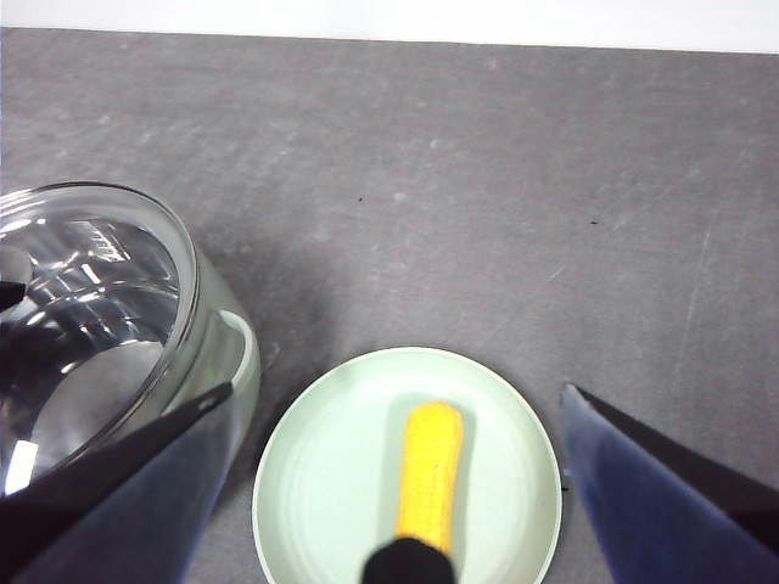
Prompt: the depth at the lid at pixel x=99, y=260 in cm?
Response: ~42.1 centimetres

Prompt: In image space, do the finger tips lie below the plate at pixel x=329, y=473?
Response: no

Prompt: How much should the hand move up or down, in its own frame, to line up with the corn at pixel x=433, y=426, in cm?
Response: down: 14.3 centimetres

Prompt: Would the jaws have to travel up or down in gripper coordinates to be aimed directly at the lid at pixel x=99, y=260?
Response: down

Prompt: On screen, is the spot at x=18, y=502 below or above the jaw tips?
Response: below

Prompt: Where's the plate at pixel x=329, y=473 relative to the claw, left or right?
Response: left

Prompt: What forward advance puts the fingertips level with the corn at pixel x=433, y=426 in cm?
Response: ~19.1 centimetres

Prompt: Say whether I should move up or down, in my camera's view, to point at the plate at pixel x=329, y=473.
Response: down

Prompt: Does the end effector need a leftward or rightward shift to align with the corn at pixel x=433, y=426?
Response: right

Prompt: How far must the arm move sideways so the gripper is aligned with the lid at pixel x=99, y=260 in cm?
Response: left: 22.8 centimetres

